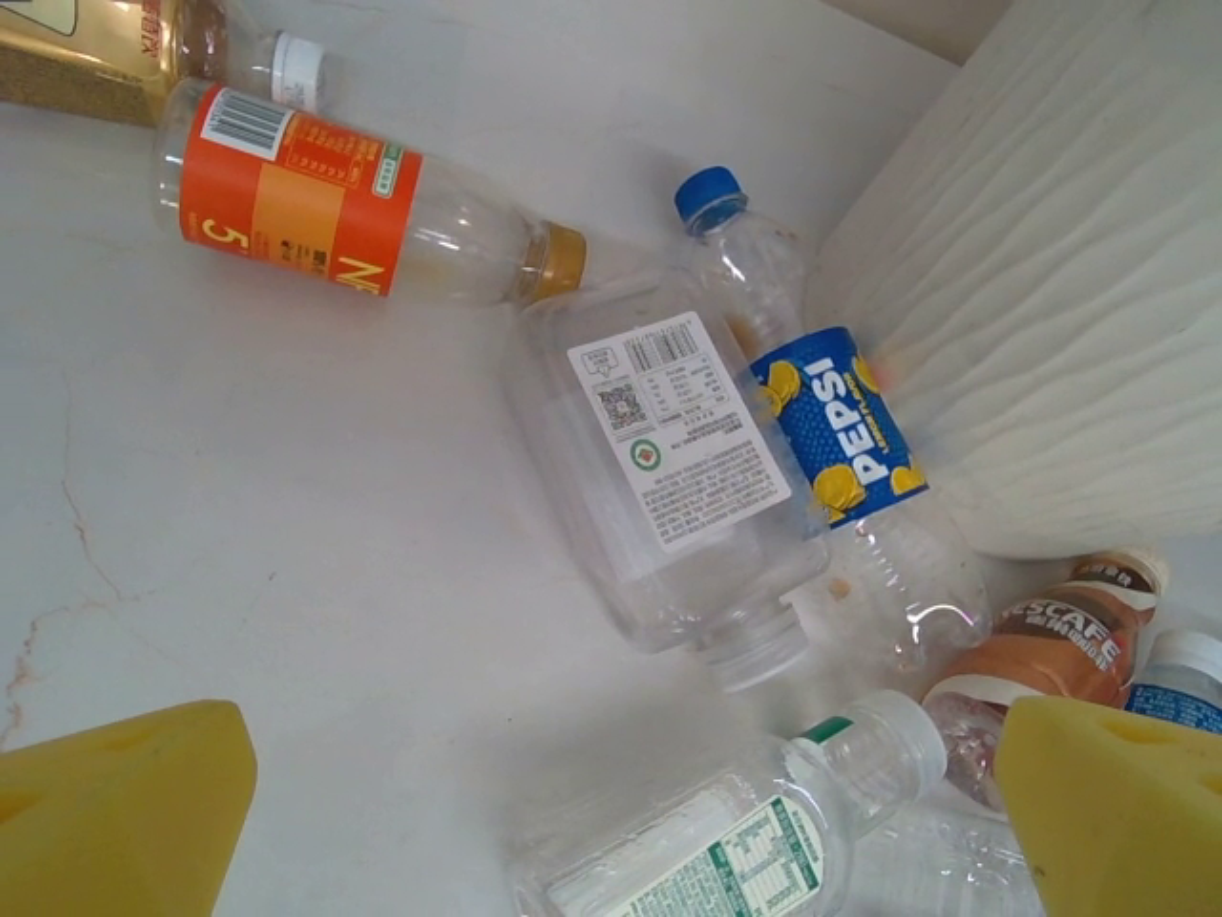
camera-to-orange-label bottle at column 291, row 190 distance: 10.3 inches
direct distance the white label at column 697, row 463–the orange-label bottle at column 291, row 190: 6.9 inches
the white label at column 697, row 463 actual length: 3.2 inches
